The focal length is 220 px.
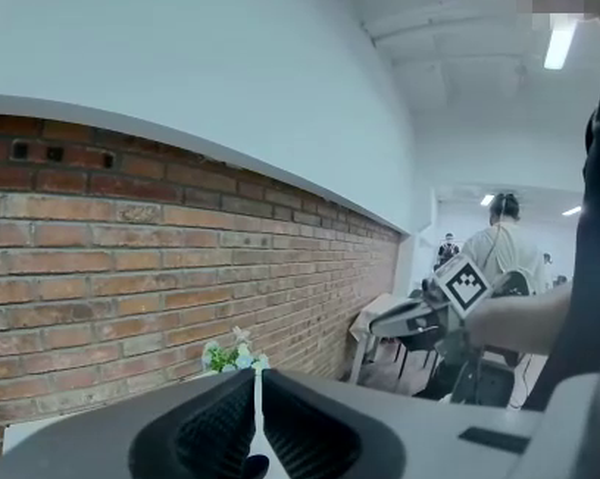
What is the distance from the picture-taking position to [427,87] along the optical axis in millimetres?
2370

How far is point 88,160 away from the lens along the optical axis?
338 millimetres

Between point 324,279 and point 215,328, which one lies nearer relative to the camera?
point 215,328

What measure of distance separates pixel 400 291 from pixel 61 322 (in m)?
3.165

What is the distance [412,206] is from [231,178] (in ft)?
8.829

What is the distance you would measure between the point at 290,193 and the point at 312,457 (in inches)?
35.87

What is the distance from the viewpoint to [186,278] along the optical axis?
558 millimetres

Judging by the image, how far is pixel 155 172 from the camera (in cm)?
47.2

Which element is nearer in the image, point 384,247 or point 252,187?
point 252,187

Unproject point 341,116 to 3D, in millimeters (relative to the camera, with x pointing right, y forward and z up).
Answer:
(209, 998, 570)

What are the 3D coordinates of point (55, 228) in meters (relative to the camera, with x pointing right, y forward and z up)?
(-0.491, 0.285, 0.039)

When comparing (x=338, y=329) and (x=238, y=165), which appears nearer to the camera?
(x=238, y=165)

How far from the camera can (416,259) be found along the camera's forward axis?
2.879 meters

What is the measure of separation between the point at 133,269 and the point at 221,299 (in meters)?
0.301

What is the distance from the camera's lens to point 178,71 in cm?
36.8

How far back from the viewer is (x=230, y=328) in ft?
2.294

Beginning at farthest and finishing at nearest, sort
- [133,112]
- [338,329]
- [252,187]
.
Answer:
[338,329]
[252,187]
[133,112]

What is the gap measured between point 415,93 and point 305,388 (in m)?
3.456

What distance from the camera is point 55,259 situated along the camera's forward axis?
0.932ft

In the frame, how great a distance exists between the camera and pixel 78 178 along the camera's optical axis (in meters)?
0.323

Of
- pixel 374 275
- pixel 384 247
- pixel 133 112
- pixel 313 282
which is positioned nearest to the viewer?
pixel 133 112

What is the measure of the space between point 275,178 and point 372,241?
135.3cm

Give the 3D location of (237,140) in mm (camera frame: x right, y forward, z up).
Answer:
(-146, 515, 250)
